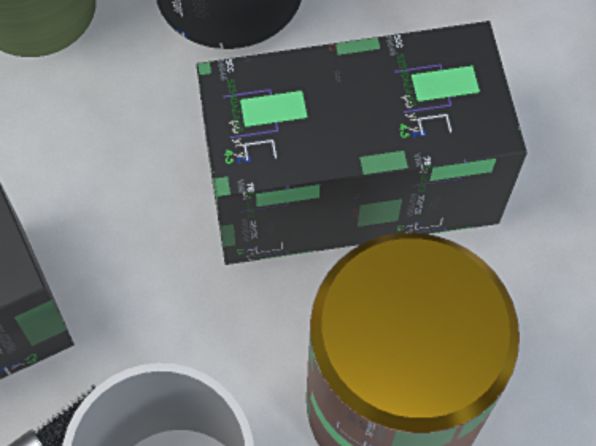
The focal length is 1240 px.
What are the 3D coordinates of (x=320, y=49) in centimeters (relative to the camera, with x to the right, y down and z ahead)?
(1.0, -7.4, 52.4)

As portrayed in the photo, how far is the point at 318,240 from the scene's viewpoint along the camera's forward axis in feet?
1.83

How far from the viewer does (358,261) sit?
17.75 inches

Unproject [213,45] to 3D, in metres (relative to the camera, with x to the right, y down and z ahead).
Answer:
(-0.041, -0.087, 0.603)

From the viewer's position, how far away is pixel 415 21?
2.030 ft

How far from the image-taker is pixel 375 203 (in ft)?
1.74

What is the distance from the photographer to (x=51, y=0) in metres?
0.56

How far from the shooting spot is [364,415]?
432 mm

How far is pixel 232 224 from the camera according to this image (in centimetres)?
52.4

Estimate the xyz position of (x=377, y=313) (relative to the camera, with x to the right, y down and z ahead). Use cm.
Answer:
(2.8, 3.2, 44.3)

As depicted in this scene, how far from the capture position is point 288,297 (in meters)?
0.56

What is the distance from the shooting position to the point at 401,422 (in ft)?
1.41
